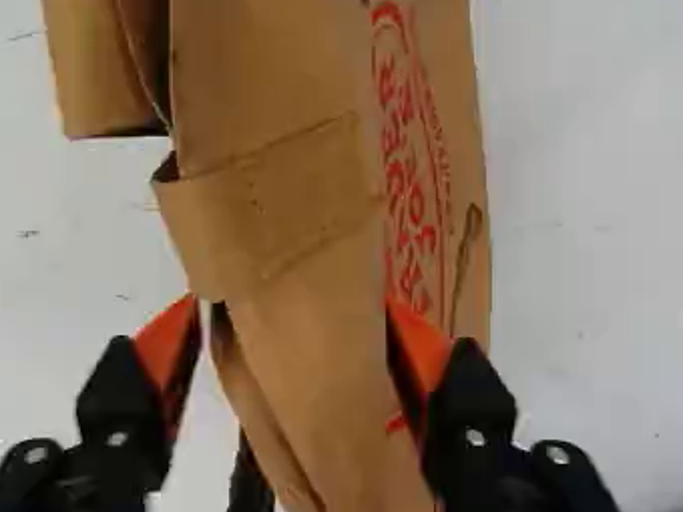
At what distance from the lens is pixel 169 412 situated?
0.474ft

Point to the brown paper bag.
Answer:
(302,203)

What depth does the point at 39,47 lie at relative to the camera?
34.9 centimetres

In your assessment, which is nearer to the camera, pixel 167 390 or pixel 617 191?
pixel 167 390

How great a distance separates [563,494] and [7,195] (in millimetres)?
451

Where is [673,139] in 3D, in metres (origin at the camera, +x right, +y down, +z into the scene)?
(0.259, -0.091, 0.395)

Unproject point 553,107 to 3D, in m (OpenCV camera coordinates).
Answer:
(0.162, -0.115, 0.381)

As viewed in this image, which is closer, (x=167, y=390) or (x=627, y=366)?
(x=167, y=390)

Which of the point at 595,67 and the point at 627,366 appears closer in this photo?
the point at 595,67

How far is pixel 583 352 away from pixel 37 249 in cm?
50.1

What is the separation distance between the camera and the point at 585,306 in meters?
0.438

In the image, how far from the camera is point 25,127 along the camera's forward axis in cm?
37.0

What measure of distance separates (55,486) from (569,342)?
1.424ft

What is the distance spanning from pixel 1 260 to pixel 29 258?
27 millimetres

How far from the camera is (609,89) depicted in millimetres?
379

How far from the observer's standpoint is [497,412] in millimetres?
132

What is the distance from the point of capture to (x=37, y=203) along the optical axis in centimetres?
39.4

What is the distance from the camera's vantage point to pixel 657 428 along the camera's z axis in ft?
1.594
